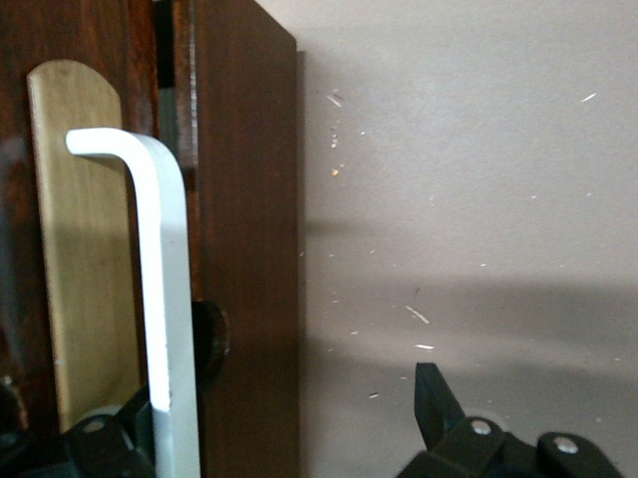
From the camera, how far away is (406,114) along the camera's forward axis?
227mm

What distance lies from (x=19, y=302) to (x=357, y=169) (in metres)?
0.183

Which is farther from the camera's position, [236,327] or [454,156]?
[454,156]

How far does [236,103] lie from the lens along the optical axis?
0.172 meters

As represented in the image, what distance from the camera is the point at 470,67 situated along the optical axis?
21.2 centimetres

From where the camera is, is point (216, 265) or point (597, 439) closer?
point (216, 265)

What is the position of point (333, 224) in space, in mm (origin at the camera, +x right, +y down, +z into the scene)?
(7, -12, 251)

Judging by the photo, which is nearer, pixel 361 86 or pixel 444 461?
pixel 444 461

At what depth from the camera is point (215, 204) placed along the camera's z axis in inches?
6.22

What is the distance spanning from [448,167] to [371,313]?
0.101m

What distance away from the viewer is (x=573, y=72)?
0.195 meters

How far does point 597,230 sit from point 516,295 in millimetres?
53

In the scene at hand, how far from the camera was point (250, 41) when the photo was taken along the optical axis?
0.183m

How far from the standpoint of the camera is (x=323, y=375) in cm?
26.7

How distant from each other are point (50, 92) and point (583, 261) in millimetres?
242

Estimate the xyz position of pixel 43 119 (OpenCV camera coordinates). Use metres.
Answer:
(-0.077, -0.034, 0.106)

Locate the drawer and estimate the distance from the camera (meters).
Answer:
(239,250), 0.178 meters

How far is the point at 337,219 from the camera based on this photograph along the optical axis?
249mm
